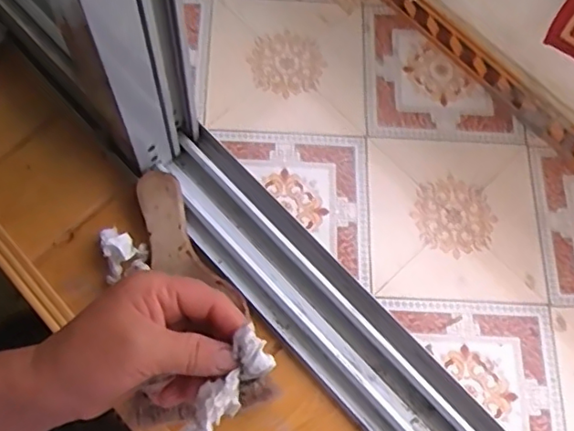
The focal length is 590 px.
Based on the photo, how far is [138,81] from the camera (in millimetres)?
385

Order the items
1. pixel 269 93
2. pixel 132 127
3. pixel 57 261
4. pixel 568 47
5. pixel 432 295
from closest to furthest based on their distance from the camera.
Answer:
1. pixel 132 127
2. pixel 57 261
3. pixel 568 47
4. pixel 432 295
5. pixel 269 93

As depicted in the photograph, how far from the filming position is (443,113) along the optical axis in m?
1.568

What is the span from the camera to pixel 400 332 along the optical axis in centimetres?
47.9

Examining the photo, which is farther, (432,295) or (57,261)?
(432,295)

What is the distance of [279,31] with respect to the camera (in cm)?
160.5

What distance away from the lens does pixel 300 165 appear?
1.493 metres

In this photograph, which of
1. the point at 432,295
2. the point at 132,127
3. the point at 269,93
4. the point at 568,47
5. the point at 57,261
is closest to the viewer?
the point at 132,127

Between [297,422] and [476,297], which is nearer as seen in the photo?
[297,422]

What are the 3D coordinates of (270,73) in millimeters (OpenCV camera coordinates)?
(-45, -374, 1574)

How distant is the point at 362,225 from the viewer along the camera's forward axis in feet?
4.797

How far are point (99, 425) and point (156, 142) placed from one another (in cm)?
85.3

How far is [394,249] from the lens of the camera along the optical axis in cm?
144.3

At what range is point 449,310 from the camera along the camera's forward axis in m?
1.399

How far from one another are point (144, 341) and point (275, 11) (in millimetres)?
1465

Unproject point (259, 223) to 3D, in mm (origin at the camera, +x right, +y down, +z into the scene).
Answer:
(-23, 7, 503)

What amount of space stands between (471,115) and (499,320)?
21.07 inches

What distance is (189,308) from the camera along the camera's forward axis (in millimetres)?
333

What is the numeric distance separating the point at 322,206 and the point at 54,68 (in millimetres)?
1023

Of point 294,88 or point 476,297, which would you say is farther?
point 294,88

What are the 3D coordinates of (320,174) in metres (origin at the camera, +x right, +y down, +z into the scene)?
(0.083, -0.100, 1.483)

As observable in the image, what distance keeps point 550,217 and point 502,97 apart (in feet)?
1.125

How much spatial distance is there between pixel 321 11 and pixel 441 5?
311 millimetres
